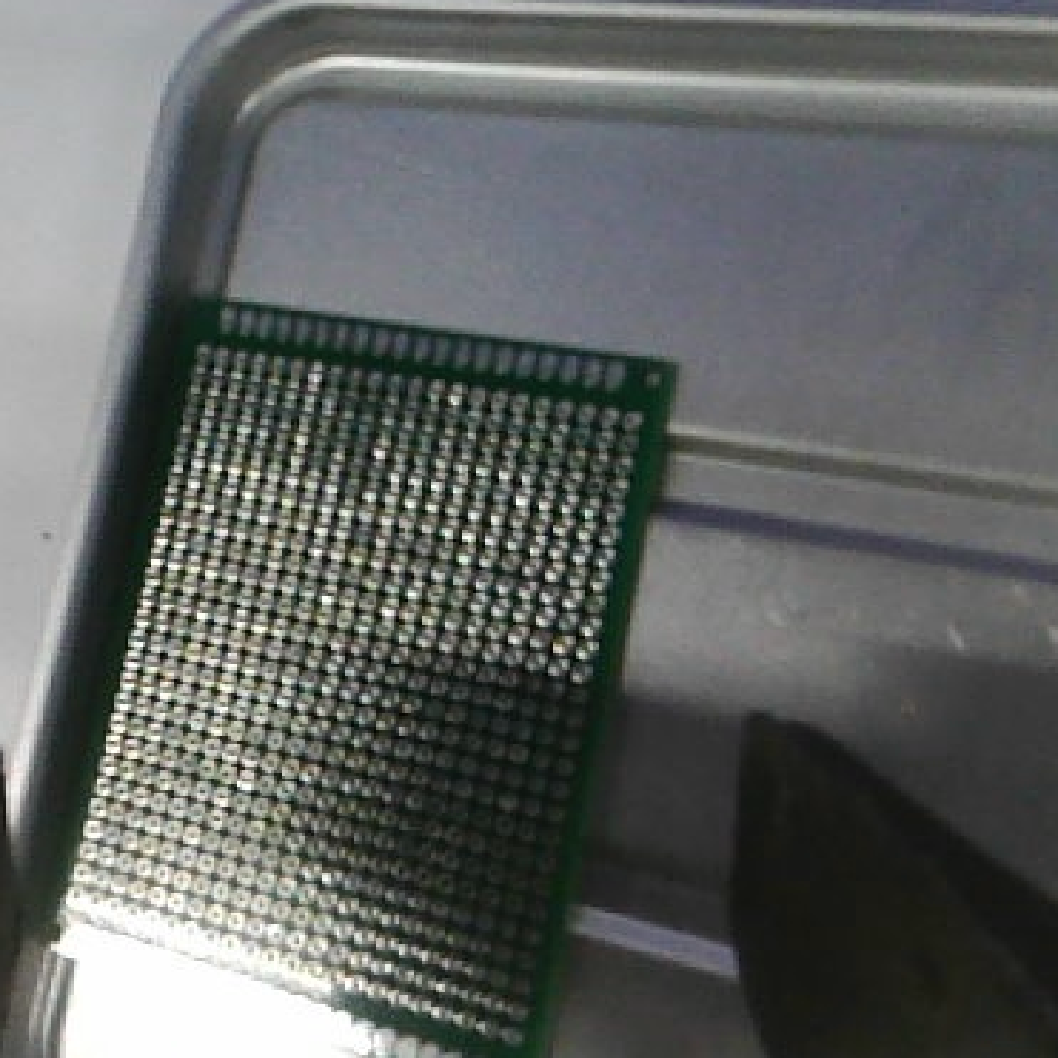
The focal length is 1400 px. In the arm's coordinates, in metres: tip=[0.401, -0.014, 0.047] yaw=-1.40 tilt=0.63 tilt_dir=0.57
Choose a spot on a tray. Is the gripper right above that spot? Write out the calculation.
Tray: at (939, 243)
Going straight down, the gripper lands at: (479, 824)
Gap right in the image ≈ 0.053 m
Gap up in the image ≈ 0.060 m
Image right, in the arm's axes = (cos(yaw), sin(yaw)) = (cos(-1.40), sin(-1.40)) = (0.170, -0.985)
Image up, in the arm's axes = (-sin(yaw), cos(yaw)) = (0.985, 0.170)
Move = gap right · image right + gap up · image up = 0.053 · (0.170, -0.985) + 0.060 · (0.985, 0.170) = (0.068, -0.042) m
Target = tip + move = (0.401, -0.014) + (0.068, -0.042) = (0.469, -0.056) m
Length of the move = √(0.068² + (-0.042)²) = 0.080 m
Lined up (within 0.02 m)? 0.080 ≥ 0.02, so no
